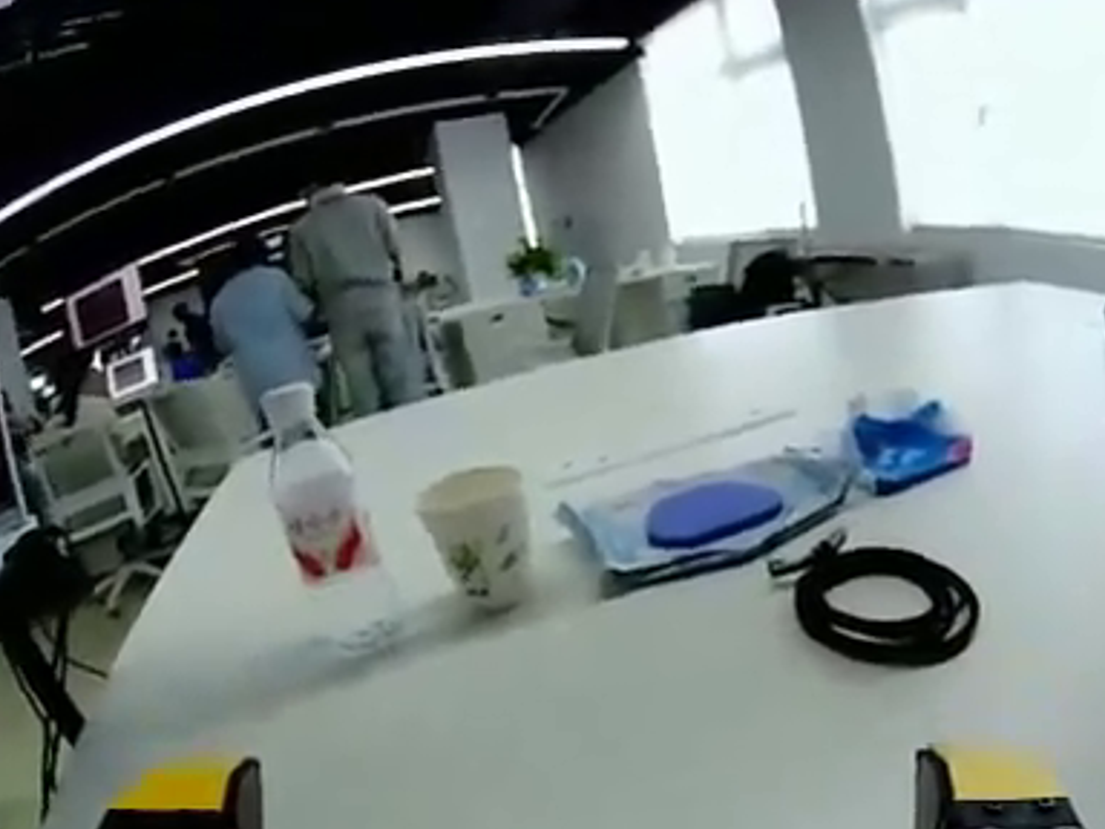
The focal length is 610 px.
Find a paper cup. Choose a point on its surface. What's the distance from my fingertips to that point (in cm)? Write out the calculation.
Where the fingertips would meet: at (559, 740), depth ≈ 12.4 cm
Paper cup: at (473, 513), depth ≈ 36.5 cm
Forward = object depth - fingertip depth = 36.5 - 12.4 = 24.1 cm
Right of the fingertips ≈ -5.6 cm
Down from the fingertips ≈ -4.5 cm
Straight-line distance = sqrt(forward^2 + right^2 + down^2) = sqrt(24.1^2 + (-5.6)^2 + (-4.5)^2) = 25.1 cm
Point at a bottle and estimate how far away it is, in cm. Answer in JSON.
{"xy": [315, 473], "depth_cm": 33.5}
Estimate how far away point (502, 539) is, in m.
0.379
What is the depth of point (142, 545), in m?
2.652
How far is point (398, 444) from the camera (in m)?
0.855
